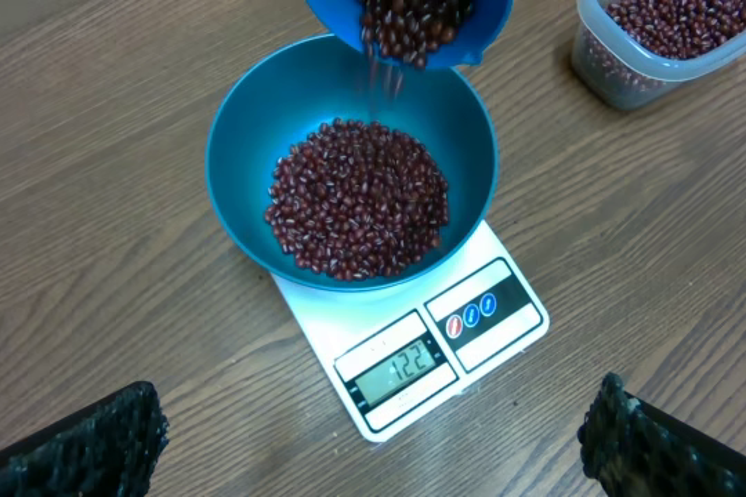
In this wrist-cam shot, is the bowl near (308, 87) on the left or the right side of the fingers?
left

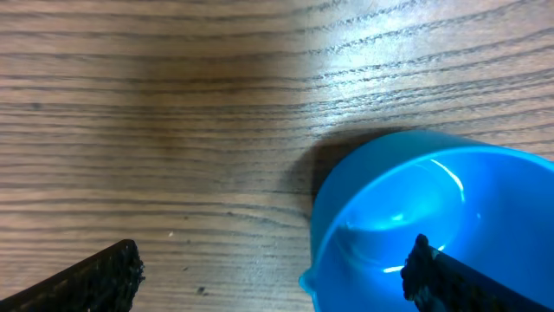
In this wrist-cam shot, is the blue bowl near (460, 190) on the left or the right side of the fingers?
right

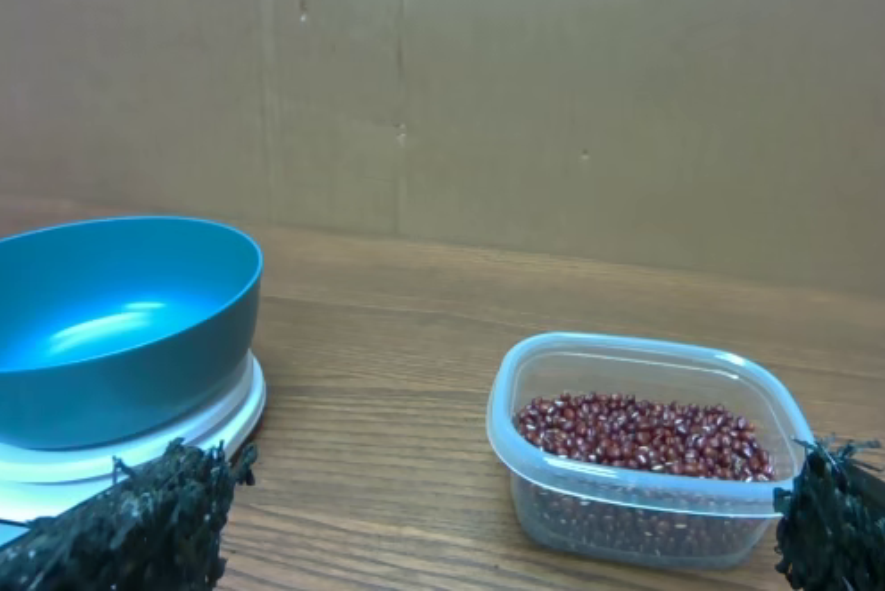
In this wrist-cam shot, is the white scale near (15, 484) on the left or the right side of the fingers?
left

